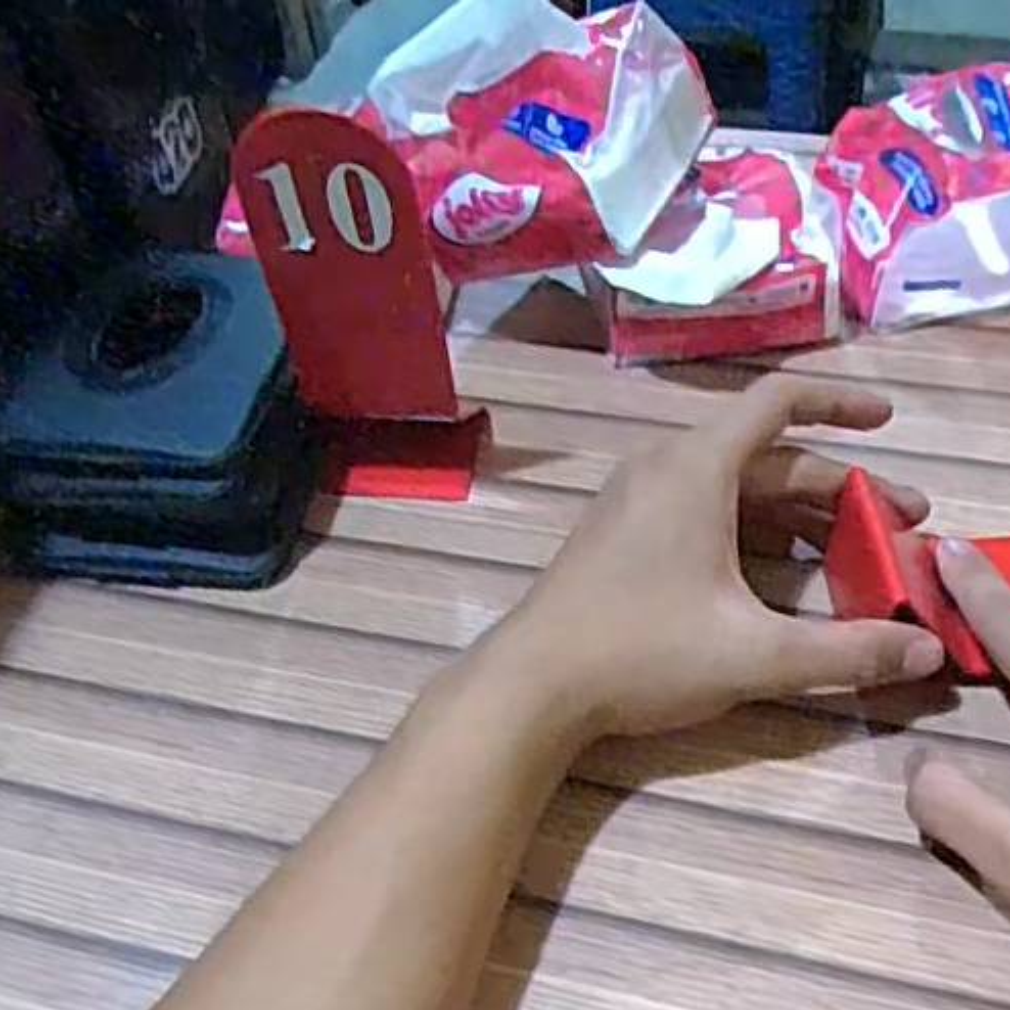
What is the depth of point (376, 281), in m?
0.41
